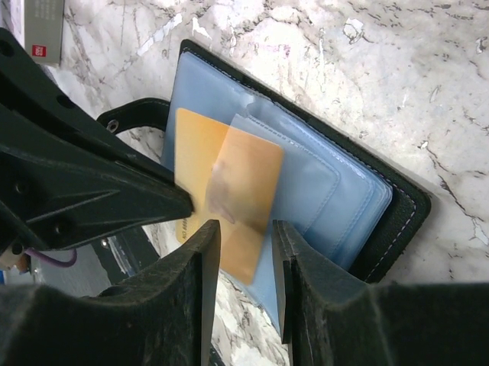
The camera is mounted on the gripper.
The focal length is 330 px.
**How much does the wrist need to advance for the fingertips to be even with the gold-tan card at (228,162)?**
Still 2.4 cm.

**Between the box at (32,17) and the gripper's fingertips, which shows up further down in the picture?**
The gripper's fingertips are further down in the picture.

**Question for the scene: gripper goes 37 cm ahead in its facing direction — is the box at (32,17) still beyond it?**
No.

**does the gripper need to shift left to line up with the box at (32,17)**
Yes.

